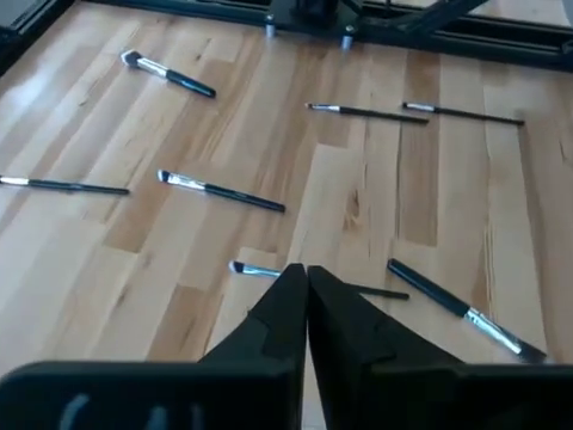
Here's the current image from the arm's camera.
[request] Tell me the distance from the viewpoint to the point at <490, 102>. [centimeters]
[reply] 48
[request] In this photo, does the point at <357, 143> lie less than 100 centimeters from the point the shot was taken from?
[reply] Yes
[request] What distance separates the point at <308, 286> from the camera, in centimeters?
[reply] 9
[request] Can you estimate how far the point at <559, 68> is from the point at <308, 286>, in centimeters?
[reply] 58
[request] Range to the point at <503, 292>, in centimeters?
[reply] 34
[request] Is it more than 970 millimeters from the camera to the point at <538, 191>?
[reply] No
